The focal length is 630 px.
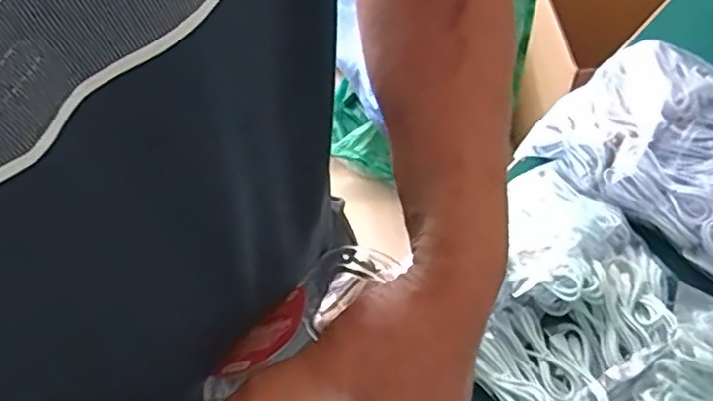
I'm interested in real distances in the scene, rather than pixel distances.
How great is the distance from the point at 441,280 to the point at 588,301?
363mm

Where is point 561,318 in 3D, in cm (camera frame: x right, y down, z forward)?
(21.1, 12.2, 63.2)

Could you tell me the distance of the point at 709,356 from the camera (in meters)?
0.542

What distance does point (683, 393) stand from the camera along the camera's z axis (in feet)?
1.799

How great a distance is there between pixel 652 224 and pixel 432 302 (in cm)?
46.1

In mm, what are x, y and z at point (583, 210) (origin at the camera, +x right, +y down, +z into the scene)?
(247, 12, 672)

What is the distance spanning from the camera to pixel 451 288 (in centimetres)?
30.2

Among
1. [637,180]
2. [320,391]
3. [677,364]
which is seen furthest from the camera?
[637,180]

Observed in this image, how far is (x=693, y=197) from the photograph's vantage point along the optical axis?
0.645 metres

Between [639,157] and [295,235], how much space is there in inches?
18.90

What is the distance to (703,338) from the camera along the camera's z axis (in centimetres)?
55.6

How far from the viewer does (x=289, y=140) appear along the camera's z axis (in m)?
0.296

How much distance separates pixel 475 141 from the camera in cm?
31.8

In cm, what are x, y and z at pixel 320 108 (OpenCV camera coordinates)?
(-1.7, -4.3, 30.3)

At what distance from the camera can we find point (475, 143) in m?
0.318

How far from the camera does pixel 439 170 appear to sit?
12.90 inches

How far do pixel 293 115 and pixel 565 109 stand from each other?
1.792 ft

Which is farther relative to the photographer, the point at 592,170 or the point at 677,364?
the point at 592,170

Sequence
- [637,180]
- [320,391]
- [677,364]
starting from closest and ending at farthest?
[320,391] < [677,364] < [637,180]

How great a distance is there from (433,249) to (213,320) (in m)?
0.112

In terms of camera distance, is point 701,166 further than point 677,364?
Yes

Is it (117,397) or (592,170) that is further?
(592,170)

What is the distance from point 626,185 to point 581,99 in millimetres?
131
